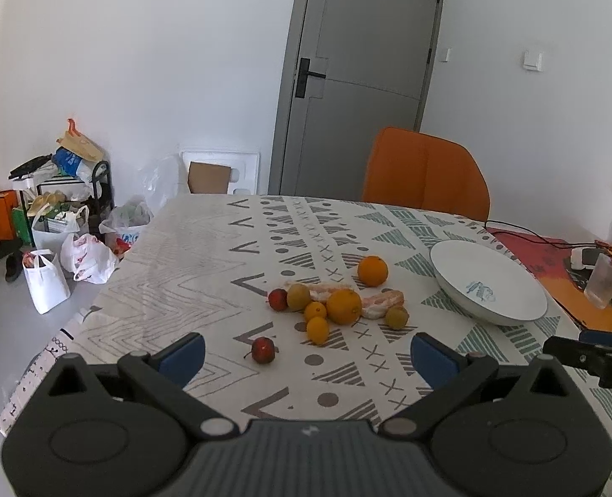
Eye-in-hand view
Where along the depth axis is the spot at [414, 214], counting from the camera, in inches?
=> Close to 26.6 in.
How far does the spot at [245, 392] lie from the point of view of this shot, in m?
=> It's about 0.243 m away.
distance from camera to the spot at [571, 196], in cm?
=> About 79.3 cm from the camera.
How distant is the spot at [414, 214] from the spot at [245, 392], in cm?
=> I get 56.0 cm.
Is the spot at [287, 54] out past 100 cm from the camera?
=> Yes
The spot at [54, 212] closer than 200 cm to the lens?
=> Yes
